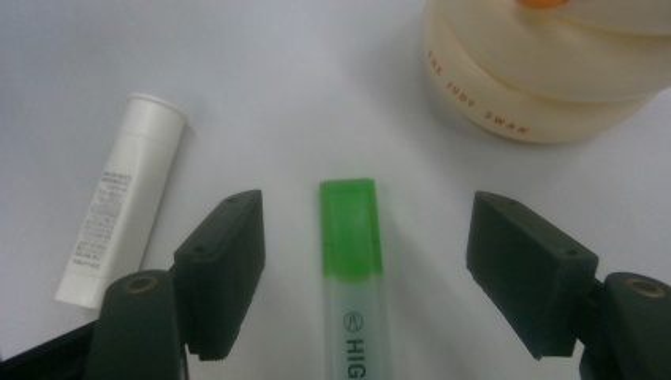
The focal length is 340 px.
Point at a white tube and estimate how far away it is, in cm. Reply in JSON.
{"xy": [109, 244], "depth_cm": 13.3}
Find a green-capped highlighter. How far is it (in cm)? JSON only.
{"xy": [356, 341], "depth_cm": 12.3}
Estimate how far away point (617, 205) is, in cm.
14.5
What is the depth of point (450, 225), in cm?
14.7
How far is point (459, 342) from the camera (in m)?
0.134
